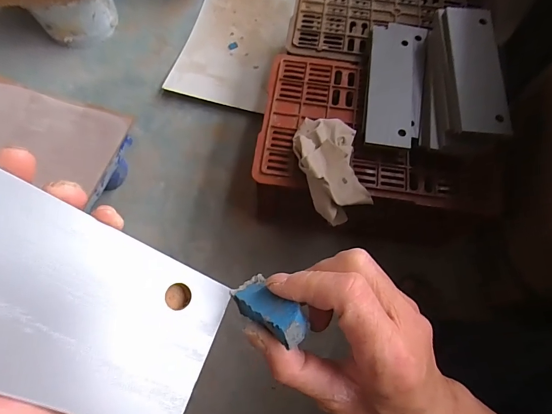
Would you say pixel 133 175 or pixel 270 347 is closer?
pixel 270 347

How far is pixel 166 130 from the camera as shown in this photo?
0.919 m

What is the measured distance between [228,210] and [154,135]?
0.899 feet

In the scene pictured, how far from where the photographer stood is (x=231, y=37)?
101.4 cm

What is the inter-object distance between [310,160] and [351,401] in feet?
1.410

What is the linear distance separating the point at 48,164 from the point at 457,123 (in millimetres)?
786

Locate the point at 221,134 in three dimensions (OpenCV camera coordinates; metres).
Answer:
(-0.138, -0.187, 0.919)

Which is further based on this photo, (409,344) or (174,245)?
(174,245)

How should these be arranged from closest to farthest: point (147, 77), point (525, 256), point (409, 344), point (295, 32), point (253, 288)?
point (409, 344) → point (253, 288) → point (525, 256) → point (295, 32) → point (147, 77)

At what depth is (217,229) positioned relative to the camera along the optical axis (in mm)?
853

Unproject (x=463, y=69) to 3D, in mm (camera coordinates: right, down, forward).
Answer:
(314, -229, 586)

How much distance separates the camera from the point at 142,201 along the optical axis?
845 mm

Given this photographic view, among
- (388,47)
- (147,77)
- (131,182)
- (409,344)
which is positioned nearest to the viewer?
(409,344)

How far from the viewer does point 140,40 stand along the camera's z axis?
39.57 inches

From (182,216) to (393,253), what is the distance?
50.3 cm

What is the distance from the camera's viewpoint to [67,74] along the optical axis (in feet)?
3.147

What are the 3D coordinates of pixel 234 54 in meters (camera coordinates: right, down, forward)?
(-0.114, -0.424, 0.993)

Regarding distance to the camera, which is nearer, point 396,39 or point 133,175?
point 396,39

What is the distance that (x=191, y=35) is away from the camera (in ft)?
3.322

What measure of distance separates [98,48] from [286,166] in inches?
27.36

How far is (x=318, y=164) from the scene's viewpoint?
59.7 cm

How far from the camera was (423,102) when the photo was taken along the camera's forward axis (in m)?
0.646

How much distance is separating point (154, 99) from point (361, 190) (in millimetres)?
625
